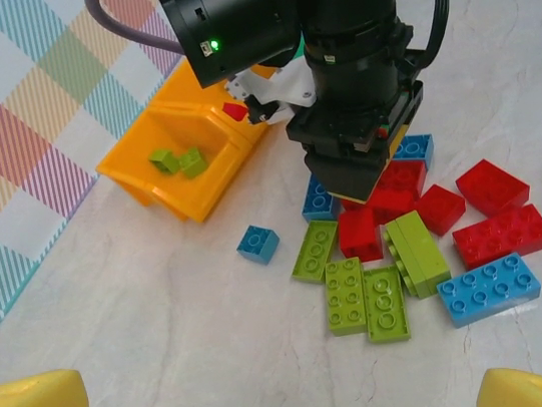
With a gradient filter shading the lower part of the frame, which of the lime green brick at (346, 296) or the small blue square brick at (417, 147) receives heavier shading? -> the lime green brick
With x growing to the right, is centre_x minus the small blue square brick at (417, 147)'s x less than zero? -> yes
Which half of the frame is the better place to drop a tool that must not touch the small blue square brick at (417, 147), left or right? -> left
